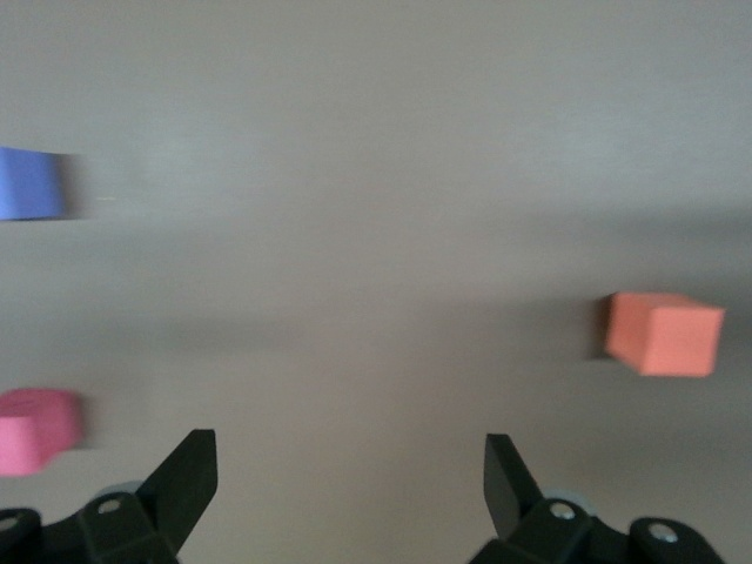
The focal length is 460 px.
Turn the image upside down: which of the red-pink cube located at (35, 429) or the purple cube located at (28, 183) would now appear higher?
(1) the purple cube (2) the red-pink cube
2

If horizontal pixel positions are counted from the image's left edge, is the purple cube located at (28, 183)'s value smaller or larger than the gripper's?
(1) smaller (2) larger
1

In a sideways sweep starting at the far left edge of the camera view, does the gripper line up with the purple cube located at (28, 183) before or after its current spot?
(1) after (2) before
2

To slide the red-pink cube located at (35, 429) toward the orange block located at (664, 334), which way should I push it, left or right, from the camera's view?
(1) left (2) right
2

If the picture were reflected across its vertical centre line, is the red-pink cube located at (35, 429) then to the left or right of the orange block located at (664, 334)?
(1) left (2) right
2

